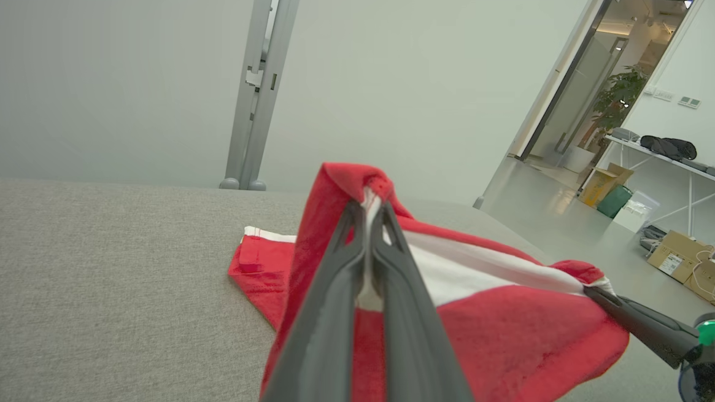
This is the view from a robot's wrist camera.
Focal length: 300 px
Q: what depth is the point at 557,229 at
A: Around 2.16 meters.
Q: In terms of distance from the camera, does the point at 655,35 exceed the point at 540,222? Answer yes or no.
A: Yes.
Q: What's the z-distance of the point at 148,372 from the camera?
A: Around 0.19 meters.
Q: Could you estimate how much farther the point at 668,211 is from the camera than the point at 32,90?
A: Around 2.25 meters.
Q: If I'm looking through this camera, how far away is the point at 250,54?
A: Around 0.59 meters.
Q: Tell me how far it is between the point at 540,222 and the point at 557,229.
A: Around 0.13 meters.
